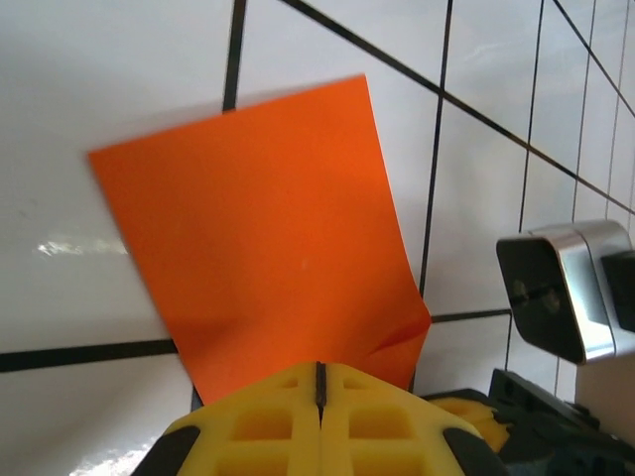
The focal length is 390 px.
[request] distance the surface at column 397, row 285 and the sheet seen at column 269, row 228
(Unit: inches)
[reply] about 2.6 inches
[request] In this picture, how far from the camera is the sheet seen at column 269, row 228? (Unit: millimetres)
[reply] about 115 millimetres
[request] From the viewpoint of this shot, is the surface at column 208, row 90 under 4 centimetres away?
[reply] no
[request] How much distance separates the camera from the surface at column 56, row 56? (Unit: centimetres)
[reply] about 7.8 centimetres
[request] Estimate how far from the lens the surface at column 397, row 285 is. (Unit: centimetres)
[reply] about 15.8 centimetres
